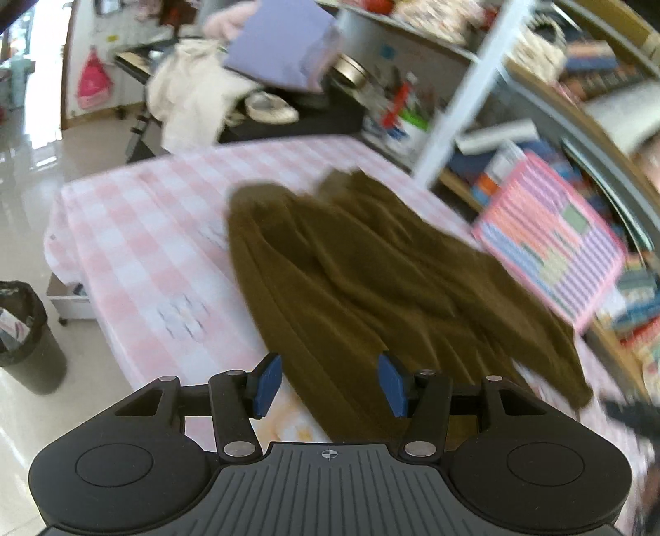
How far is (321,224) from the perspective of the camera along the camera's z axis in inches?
11.32

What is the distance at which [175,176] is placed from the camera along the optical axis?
0.326 m

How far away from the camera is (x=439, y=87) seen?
69.9 centimetres

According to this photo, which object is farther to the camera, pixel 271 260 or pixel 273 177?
pixel 273 177

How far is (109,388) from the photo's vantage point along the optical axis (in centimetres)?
73.9

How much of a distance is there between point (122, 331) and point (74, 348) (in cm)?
92.1

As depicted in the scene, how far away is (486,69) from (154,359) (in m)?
0.642

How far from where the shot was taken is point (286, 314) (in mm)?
227

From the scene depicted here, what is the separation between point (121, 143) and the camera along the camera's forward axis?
140.9cm

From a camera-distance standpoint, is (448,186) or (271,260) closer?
(271,260)

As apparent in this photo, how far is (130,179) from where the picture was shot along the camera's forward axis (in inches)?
11.55

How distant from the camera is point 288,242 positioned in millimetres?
271

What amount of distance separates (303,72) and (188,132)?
0.230m

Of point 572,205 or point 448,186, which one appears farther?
point 448,186

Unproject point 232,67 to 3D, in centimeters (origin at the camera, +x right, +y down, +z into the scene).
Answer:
(-18.1, -40.0, 44.5)

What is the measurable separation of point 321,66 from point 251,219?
1.296ft

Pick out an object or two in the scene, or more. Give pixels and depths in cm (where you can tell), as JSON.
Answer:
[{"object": "pink checked tablecloth", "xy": [136, 248], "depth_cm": 24.1}, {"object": "pink toy tablet", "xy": [553, 243], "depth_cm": 46.6}, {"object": "black bin", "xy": [25, 334]}]

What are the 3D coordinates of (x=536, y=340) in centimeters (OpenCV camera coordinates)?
(27.4, 7.5, 33.9)
